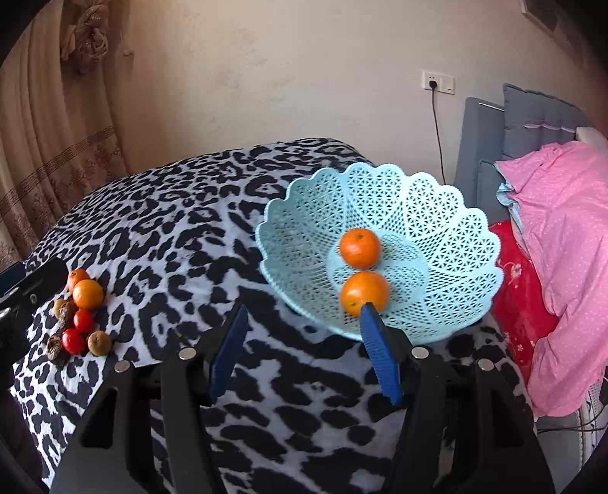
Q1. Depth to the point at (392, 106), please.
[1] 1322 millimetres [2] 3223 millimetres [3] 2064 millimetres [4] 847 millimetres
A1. 4

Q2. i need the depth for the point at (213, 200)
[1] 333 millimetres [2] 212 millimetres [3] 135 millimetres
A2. 1

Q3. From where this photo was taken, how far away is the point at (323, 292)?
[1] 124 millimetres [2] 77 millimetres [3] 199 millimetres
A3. 3

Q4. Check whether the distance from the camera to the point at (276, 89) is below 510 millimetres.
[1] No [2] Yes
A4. 1

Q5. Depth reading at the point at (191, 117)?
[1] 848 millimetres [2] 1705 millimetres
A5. 1

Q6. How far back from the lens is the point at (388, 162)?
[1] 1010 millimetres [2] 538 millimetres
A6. 1

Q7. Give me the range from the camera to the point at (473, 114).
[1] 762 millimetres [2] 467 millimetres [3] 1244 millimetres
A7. 1

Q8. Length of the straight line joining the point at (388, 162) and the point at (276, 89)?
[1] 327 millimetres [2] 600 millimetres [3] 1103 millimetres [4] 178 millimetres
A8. 2

